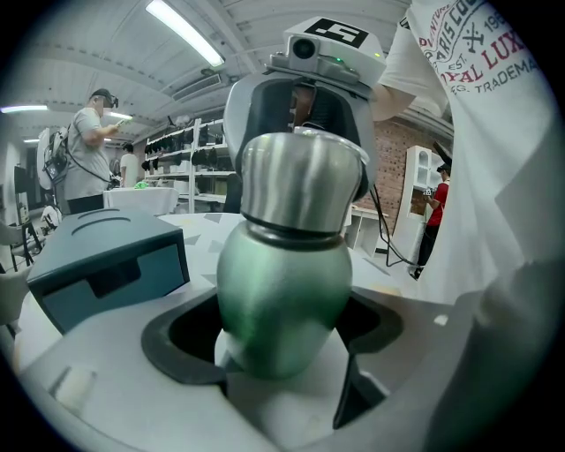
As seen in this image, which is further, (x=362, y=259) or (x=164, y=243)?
(x=362, y=259)

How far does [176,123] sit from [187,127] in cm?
35.7

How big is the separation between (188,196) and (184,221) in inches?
92.38

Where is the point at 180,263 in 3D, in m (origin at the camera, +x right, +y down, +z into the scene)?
(-0.114, 0.047, 0.131)

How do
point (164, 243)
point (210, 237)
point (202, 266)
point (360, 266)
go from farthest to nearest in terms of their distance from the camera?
point (210, 237), point (360, 266), point (202, 266), point (164, 243)

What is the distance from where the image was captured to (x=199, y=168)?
2.056 metres

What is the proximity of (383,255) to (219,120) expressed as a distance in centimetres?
365.9

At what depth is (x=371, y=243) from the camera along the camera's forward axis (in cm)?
182.6

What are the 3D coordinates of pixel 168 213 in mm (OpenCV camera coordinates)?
(-1067, -95, 1063)

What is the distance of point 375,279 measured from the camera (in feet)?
0.609

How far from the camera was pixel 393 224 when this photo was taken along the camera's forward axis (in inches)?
79.13

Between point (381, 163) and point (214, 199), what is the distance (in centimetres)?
296.0

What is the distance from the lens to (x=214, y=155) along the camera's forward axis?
76.31 inches

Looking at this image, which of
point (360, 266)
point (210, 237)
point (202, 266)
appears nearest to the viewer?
point (202, 266)

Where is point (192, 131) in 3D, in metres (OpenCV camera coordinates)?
(-1.571, -1.686, 1.889)

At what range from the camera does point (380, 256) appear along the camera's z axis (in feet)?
6.508

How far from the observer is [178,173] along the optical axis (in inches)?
82.96

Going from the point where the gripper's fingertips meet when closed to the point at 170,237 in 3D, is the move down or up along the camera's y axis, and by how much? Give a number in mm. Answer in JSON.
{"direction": "up", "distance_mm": 39}

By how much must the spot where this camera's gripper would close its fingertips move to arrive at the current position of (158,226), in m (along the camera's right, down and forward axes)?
(-0.146, -0.049, 0.012)

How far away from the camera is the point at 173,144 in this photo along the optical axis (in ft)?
6.740

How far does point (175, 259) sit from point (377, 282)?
11.40 inches

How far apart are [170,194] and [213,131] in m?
1.630

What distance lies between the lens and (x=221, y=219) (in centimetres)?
41.8

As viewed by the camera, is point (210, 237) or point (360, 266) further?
point (210, 237)

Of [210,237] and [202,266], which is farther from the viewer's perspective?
[210,237]

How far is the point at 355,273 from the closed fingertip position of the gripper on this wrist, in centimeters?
15.9

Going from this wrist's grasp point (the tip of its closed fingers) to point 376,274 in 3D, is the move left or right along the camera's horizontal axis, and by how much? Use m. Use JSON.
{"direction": "right", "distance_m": 0.170}
